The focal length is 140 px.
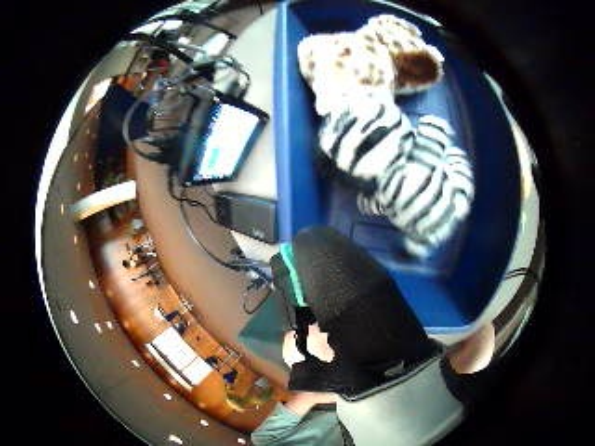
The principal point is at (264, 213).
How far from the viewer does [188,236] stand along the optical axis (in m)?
1.786
